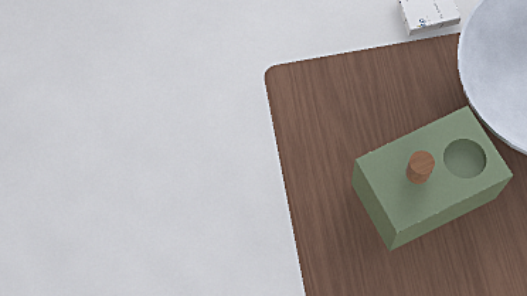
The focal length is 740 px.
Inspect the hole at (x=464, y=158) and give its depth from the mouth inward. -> 0.3 in
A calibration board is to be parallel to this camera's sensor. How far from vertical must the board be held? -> 68 deg
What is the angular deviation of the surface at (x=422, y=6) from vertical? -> 90 deg
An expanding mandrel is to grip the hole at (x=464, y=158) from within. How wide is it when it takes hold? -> 1.4 in
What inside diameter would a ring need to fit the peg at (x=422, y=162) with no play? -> 0.8 in
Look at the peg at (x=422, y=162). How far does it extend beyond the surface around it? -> 1.0 in
